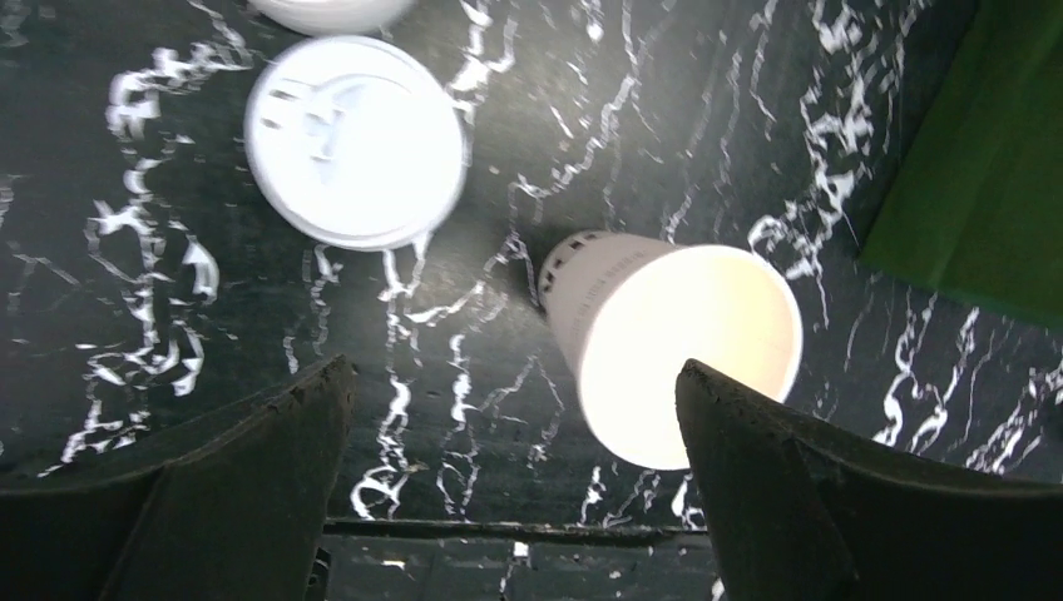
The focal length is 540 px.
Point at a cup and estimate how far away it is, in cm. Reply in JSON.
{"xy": [654, 303], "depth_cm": 18.5}
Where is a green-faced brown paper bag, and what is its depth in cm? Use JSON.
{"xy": [964, 238], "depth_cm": 27.4}
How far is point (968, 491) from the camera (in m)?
0.055
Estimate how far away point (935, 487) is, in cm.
6.0
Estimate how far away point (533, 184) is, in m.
0.275
